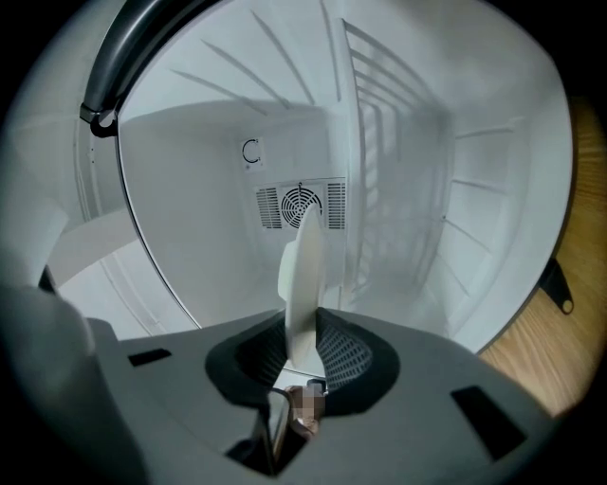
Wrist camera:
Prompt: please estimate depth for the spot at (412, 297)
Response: Around 23.0 cm

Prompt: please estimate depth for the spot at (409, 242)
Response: Around 23.3 cm

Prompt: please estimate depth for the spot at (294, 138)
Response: Around 20.8 cm

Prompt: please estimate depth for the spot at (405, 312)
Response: Around 21.1 cm

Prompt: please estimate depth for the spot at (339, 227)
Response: Around 26.2 cm

